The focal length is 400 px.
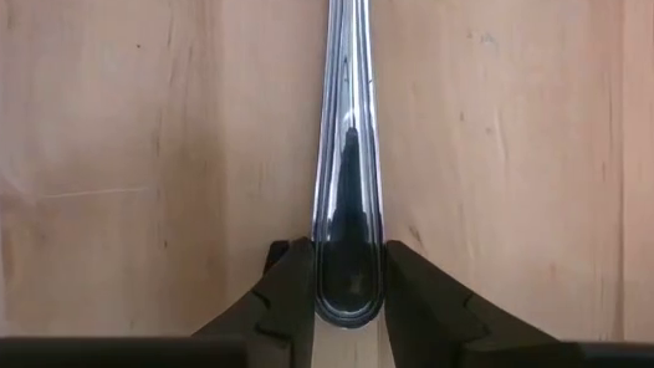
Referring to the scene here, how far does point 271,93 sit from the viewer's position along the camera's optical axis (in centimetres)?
8.8

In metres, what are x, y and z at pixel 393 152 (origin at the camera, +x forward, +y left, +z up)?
(0.098, -0.016, 0.008)

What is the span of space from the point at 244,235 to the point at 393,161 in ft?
0.13

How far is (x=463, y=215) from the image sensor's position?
0.11m

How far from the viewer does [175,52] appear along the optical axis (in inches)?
3.26

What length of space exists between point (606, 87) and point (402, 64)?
66 millimetres

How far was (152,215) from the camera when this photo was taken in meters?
0.08

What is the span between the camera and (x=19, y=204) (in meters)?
0.08

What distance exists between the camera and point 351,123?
9.1cm

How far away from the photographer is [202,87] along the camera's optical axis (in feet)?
0.28

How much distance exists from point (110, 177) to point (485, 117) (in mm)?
91

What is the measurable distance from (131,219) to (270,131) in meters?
0.03

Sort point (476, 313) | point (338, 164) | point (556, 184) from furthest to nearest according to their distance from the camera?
point (556, 184)
point (338, 164)
point (476, 313)

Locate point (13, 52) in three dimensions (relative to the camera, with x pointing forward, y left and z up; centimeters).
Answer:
(7.4, 5.9, 2.5)

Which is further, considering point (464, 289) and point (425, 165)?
point (425, 165)

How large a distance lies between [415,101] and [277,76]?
3.5 cm

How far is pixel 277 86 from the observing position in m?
0.09

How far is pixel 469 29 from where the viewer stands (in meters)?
0.10

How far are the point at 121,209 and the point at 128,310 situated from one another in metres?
0.02

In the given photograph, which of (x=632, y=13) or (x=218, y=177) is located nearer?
(x=218, y=177)

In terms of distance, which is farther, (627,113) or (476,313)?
(627,113)

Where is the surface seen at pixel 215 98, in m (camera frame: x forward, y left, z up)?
(0.086, 0.024, 0.018)

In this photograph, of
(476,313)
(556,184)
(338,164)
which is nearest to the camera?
(476,313)
